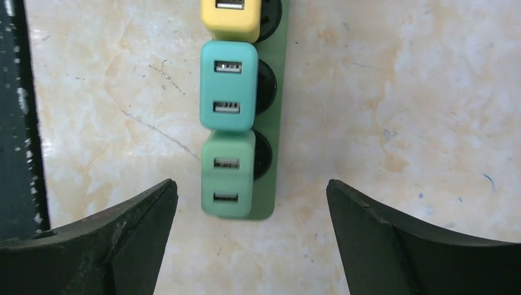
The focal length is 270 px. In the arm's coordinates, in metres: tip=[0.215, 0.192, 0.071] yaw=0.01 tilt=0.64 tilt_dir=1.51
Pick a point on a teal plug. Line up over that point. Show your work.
Teal plug: at (228, 58)
Spot straight below the gripper: (253, 185)
Gap right in the image ~ -0.012 m
Gap up in the image ~ 0.066 m
Image right, in the arm's axes = (cos(yaw), sin(yaw)) = (cos(0.01), sin(0.01)) = (1.000, 0.010)
Image up, in the arm's axes = (-sin(yaw), cos(yaw)) = (-0.010, 1.000)
Move = gap right * image right + gap up * image up = -0.012 * (1.000, 0.010) + 0.066 * (-0.010, 1.000) = (-0.013, 0.066) m
Goal = tip + move = (0.215, 0.192) + (-0.013, 0.066) = (0.202, 0.258) m
Distance to move = sqrt((-0.013)**2 + 0.066**2) = 0.067 m
Lined up to begin with (within 0.02 m)? 0.067 >= 0.02, so no
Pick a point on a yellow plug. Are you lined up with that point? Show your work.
Yellow plug: at (230, 16)
Spot straight below the gripper: (253, 185)
Gap right in the image ~ -0.011 m
Gap up in the image ~ 0.083 m
Image right, in the arm's axes = (cos(yaw), sin(yaw)) = (cos(0.01), sin(0.01)) = (1.000, 0.010)
Image up, in the arm's axes = (-sin(yaw), cos(yaw)) = (-0.010, 1.000)
Move = gap right * image right + gap up * image up = -0.011 * (1.000, 0.010) + 0.083 * (-0.010, 1.000) = (-0.012, 0.083) m
Goal = tip + move = (0.215, 0.192) + (-0.012, 0.083) = (0.203, 0.275) m
Distance to move = sqrt((-0.012)**2 + 0.083**2) = 0.084 m
Lined up (within 0.02 m)? 0.084 >= 0.02, so no
